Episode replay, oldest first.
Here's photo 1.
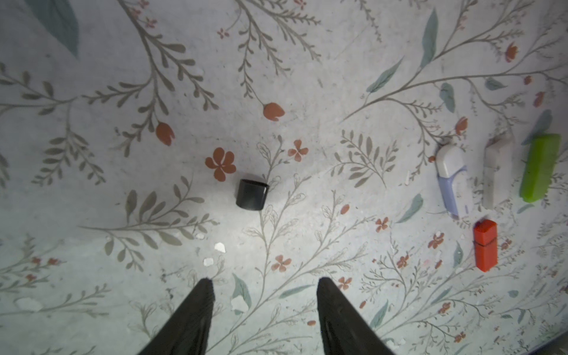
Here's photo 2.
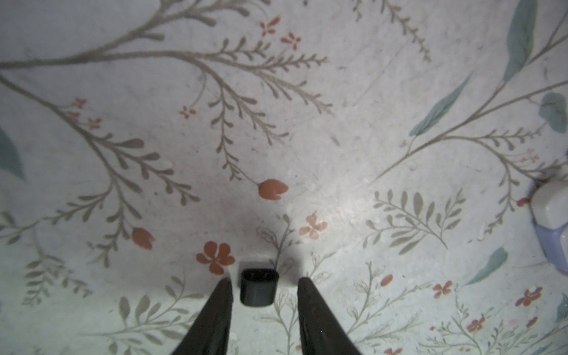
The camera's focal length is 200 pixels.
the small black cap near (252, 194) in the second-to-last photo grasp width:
1.7 cm
